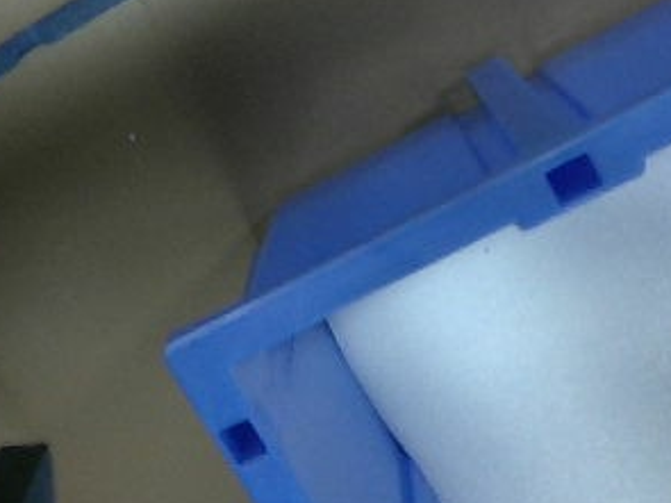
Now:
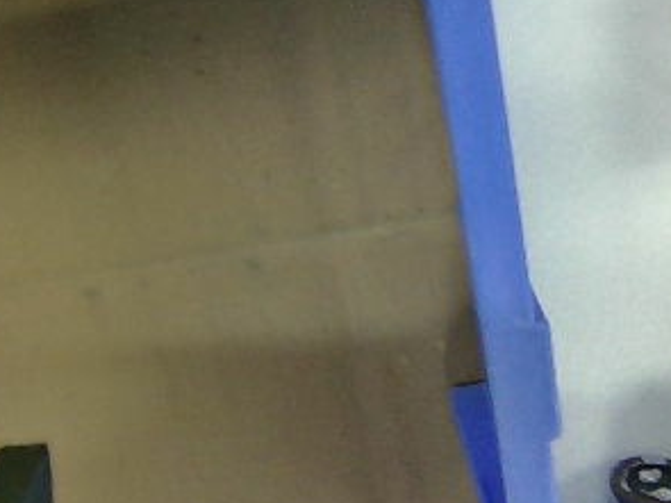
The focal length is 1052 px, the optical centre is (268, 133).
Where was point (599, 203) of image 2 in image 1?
out of view
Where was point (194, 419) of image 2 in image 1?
out of view
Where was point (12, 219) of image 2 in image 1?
out of view
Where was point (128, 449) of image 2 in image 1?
out of view
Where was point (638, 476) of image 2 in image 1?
out of view
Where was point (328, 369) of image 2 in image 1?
out of view
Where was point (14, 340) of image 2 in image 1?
out of view
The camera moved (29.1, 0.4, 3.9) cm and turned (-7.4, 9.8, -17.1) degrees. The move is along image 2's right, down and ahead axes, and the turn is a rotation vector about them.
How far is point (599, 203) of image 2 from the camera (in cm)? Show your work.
Same point in image 1: out of view, so can't triangulate
Estimated depth ≈ 32.7 cm
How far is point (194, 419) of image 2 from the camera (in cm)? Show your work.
Same point in image 1: out of view, so can't triangulate
Estimated depth ≈ 37.6 cm
